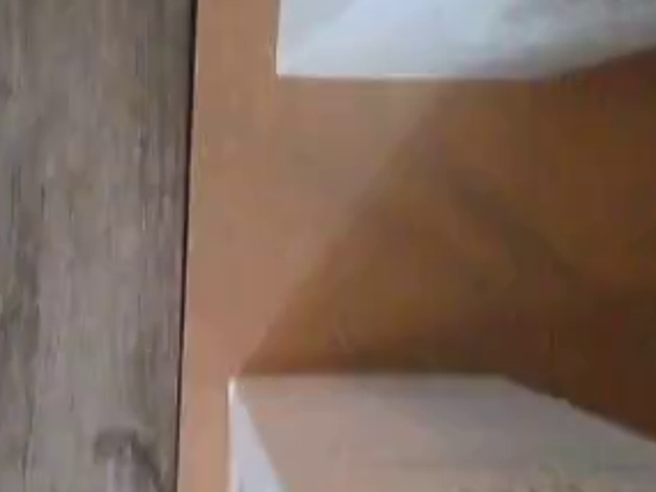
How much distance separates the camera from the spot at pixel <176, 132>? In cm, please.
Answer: I'd say 39.5 cm.
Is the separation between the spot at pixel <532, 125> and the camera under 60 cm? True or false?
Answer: true
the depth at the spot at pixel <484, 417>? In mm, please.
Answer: That's 249 mm.
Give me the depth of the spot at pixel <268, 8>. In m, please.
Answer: Approximately 0.326 m.
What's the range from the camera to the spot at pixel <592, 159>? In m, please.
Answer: It's 0.335 m away.
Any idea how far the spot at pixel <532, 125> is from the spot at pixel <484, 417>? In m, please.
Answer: Straight line: 0.105 m.
